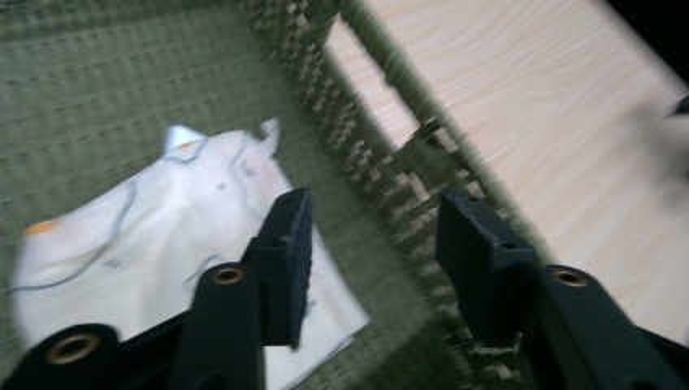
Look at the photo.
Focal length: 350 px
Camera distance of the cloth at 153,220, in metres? 0.191
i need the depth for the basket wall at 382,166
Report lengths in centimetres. 21.9
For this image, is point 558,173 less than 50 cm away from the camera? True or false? true
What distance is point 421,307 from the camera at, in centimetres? 24.3
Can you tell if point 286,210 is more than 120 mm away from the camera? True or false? false
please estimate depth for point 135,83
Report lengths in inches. 9.5
